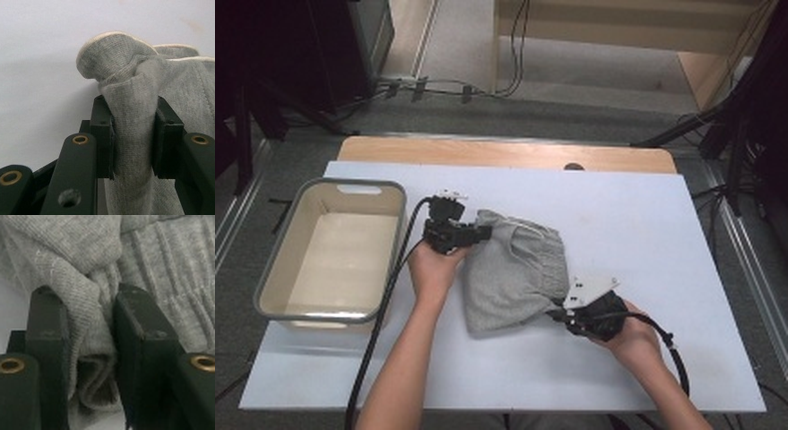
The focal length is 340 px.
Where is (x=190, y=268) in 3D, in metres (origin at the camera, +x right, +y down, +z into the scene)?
(0.025, -0.016, 0.107)

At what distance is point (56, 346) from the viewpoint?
7.2cm

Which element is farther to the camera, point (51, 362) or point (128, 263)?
point (128, 263)

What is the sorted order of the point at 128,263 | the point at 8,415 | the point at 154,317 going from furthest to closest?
the point at 128,263 → the point at 154,317 → the point at 8,415

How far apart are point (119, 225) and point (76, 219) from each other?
0.042 ft

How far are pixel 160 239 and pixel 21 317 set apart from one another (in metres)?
0.056

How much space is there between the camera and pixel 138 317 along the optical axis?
0.261 feet

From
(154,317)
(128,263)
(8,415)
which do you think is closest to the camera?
(8,415)

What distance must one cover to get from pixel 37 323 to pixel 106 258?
0.087 feet

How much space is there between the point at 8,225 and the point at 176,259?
5.1 cm

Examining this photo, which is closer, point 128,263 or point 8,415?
point 8,415

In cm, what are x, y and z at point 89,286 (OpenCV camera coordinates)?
(-0.5, -0.9, 8.6)

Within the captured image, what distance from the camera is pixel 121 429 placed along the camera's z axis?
0.123 meters

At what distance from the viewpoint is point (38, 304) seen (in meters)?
0.085

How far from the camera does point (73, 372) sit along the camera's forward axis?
0.291ft

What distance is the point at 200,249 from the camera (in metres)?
0.110

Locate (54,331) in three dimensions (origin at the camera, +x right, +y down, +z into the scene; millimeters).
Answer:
(-12, 2, 74)

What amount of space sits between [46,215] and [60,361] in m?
0.039

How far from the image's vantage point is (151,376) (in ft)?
0.249

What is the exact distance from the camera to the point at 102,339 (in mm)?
87

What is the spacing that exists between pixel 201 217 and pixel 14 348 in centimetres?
7.2

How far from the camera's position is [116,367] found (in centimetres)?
9.0
